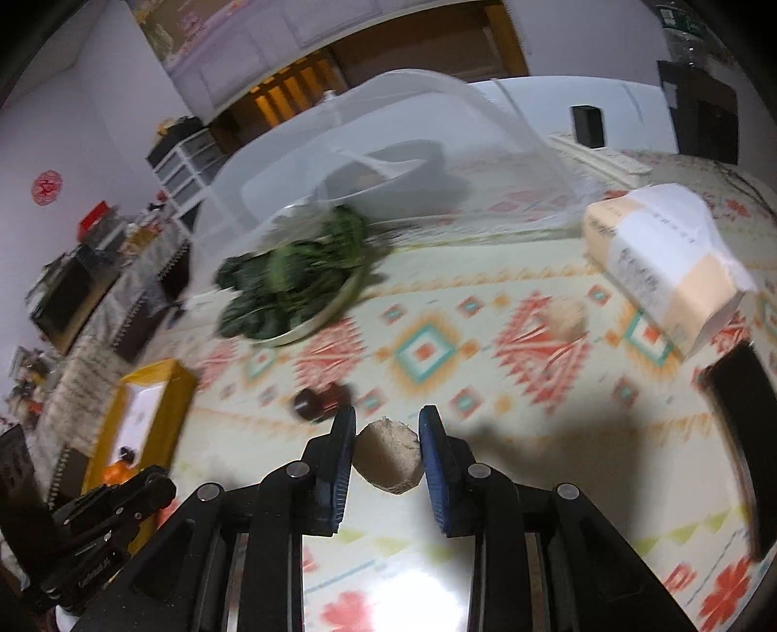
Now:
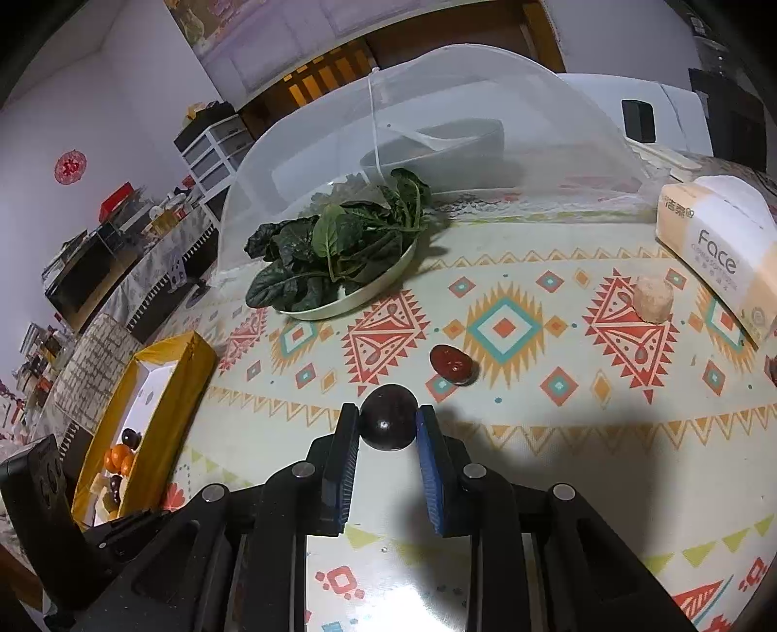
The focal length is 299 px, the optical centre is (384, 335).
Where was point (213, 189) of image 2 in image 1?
[186, 205]
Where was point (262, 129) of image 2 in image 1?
[231, 143]
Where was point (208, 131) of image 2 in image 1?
[178, 148]
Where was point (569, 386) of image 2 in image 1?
[473, 403]
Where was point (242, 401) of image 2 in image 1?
[220, 420]
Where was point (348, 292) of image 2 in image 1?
[301, 321]
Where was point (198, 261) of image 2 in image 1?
[176, 275]
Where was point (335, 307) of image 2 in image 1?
[289, 336]
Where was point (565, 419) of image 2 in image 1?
[466, 432]
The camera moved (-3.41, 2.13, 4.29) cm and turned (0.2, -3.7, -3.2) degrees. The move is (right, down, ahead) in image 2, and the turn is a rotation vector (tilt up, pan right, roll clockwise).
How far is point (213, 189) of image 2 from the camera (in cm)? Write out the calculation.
Same point in image 1: (186, 205)
Lens distortion: too large to triangulate
Depth ~ 125.8 cm
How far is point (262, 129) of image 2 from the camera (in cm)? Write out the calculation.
Same point in image 1: (231, 143)
Lens distortion: too large to triangulate
Depth ~ 127.4 cm
